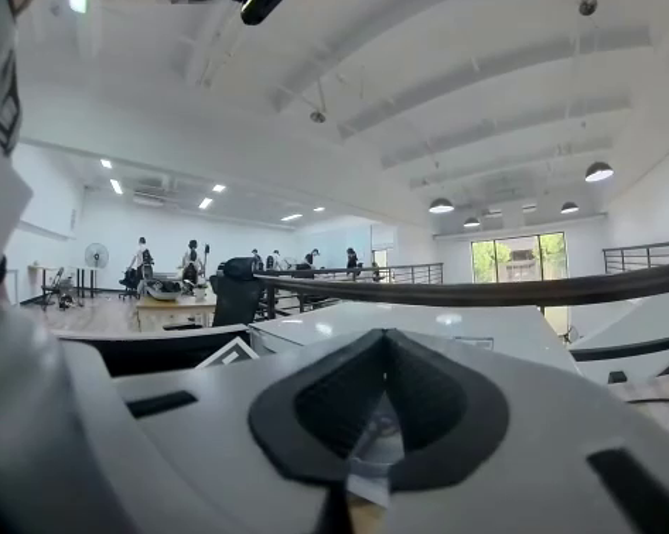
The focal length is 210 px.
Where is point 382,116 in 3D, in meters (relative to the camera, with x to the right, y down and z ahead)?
(0.758, -2.651, 3.091)

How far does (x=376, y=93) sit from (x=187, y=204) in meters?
5.492

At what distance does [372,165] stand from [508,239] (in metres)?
4.528

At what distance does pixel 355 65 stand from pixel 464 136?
2.684m

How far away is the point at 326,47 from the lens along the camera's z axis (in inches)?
70.91

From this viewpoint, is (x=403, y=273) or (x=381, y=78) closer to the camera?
(x=381, y=78)

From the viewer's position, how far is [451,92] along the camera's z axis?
2168 mm

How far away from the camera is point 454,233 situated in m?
5.728

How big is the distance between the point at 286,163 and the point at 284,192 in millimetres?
512

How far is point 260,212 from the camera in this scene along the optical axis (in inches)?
233.97

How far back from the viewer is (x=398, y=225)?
557.5 centimetres

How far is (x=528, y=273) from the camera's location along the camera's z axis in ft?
14.831

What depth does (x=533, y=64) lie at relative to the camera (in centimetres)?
120.2

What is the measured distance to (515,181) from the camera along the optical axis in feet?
13.563

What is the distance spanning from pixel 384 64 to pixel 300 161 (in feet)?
7.004

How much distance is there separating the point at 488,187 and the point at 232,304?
6489mm

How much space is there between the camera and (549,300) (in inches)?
17.19

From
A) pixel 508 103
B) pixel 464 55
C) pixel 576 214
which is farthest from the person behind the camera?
pixel 576 214

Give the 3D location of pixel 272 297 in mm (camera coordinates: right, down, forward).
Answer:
(-456, 226, 1605)

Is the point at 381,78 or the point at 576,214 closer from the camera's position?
the point at 381,78

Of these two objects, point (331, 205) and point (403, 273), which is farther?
point (403, 273)

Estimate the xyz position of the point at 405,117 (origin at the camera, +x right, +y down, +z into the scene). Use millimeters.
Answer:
(1208, -2724, 3124)

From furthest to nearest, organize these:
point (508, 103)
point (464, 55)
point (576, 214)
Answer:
point (576, 214), point (508, 103), point (464, 55)
